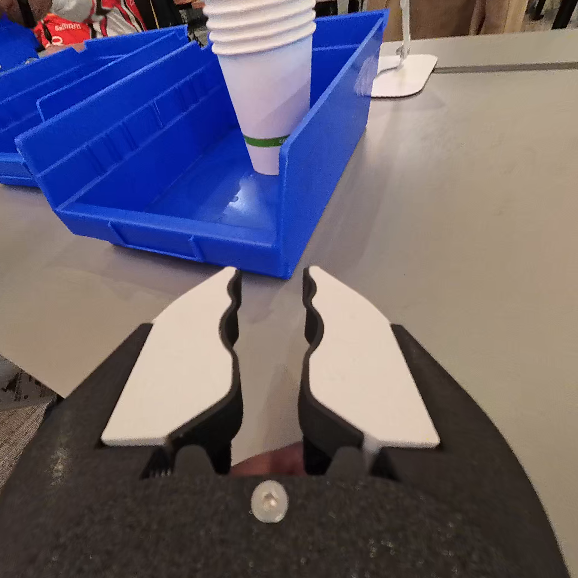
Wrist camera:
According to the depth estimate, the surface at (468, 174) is 28.3 centimeters from the camera.
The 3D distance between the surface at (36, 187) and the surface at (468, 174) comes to 51.4 centimeters.
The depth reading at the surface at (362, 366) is 8.0 centimeters.
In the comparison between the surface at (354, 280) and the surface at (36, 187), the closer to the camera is the surface at (354, 280).
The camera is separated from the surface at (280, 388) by 17.2 centimeters.
